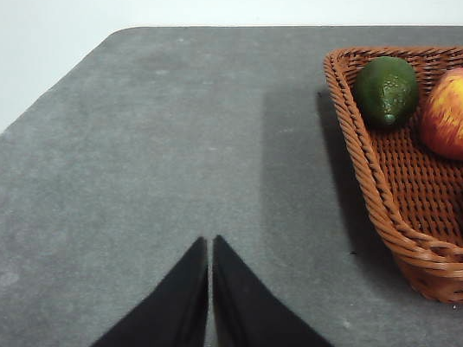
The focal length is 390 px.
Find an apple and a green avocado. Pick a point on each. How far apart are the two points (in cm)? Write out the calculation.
Apple: at (455, 112), depth ≈ 29.5 cm
Green avocado: at (386, 89), depth ≈ 34.4 cm
Offset in the image plane ≈ 3.9 cm
Depth offset = 34.4 − 29.5 = 4.9 cm
Distance = √(offset in the image plane² + depth offset²) = √(3.9² + 4.9²) = 6.3 cm
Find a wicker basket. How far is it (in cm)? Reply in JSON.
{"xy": [377, 180], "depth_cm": 23.4}
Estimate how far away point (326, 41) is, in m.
0.617
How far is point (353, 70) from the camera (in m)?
0.400
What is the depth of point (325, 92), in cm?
46.7
